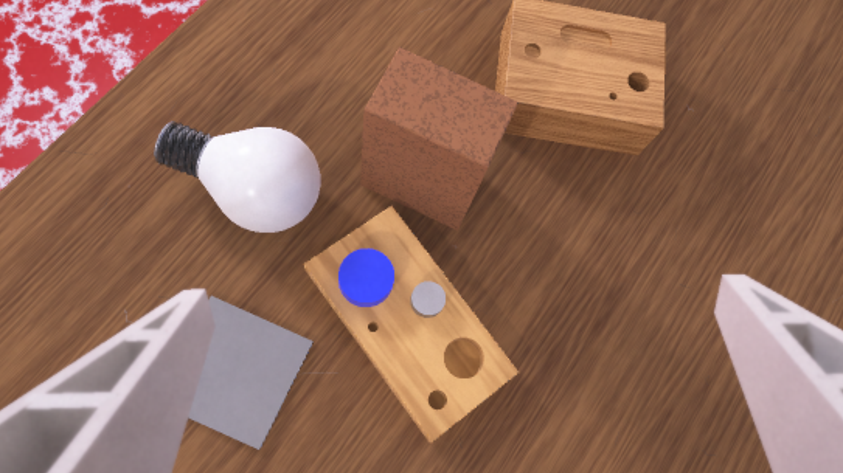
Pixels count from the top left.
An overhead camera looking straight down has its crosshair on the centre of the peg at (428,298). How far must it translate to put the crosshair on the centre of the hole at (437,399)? around 0.054 m
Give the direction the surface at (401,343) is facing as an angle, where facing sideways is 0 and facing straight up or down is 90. around 90°
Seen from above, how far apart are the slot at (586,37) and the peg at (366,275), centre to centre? around 0.200 m
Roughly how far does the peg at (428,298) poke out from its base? around 0.008 m
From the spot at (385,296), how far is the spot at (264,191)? around 0.087 m
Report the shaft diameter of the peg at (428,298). around 0.019 m
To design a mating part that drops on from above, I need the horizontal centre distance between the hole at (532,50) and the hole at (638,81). around 0.068 m
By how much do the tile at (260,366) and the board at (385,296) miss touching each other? around 0.020 m
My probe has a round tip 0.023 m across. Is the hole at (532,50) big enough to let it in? no
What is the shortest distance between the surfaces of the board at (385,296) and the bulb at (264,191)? around 0.021 m
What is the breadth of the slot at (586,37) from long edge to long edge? around 0.014 m
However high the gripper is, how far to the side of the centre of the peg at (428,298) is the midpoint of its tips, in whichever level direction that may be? around 0.065 m
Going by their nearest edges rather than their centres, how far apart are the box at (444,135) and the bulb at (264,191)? around 0.023 m
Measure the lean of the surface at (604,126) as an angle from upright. around 1°
